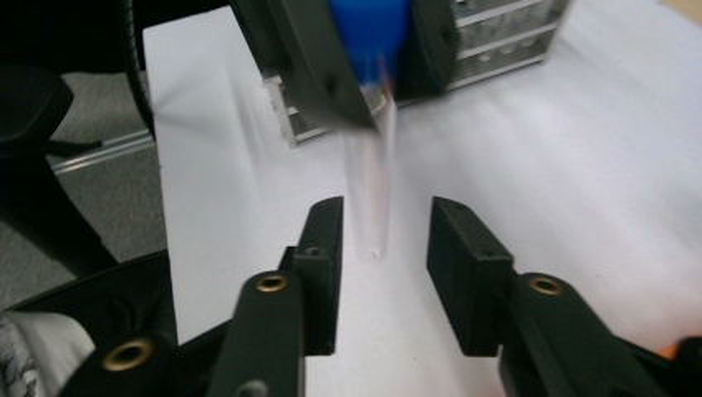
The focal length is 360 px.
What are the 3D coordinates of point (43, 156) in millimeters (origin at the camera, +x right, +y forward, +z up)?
(-311, 361, 43)

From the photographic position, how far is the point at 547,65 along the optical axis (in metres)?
0.323

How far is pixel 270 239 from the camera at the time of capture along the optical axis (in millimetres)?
254

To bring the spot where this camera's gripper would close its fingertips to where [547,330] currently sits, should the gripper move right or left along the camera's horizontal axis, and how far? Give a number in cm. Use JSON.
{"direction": "right", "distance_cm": 2.2}

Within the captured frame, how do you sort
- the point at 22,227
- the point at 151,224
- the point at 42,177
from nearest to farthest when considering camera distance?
the point at 42,177, the point at 22,227, the point at 151,224

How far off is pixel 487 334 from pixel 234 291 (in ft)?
0.637

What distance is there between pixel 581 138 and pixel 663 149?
56 mm

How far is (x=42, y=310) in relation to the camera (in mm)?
419

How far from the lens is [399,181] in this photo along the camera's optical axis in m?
0.271

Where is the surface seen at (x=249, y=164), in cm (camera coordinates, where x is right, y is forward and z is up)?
(-8.1, 28.9, 2.7)

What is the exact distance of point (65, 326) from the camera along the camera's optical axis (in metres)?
0.321

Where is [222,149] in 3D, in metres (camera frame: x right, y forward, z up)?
(-0.106, 0.299, 0.041)

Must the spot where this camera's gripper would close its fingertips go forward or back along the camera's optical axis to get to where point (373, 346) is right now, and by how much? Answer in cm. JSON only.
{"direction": "forward", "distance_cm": 9.9}

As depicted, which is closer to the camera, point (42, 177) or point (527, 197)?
point (527, 197)

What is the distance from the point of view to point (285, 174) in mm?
281

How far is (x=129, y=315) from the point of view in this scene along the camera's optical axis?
344 mm

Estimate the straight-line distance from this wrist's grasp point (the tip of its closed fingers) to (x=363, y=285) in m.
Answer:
0.129

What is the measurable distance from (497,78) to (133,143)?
1224 mm

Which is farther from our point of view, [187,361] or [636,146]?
[636,146]

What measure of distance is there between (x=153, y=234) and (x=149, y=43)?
30.71 inches

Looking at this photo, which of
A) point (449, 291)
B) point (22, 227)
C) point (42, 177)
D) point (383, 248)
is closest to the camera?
point (449, 291)

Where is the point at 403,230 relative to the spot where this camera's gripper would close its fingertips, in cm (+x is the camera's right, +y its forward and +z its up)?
(2.7, 13.7, -1.6)

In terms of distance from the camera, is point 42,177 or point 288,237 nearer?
point 288,237

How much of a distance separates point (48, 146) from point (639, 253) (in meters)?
1.488

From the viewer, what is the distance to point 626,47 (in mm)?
328

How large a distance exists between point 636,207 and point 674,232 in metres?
0.025

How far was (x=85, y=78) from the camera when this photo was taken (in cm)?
140.1
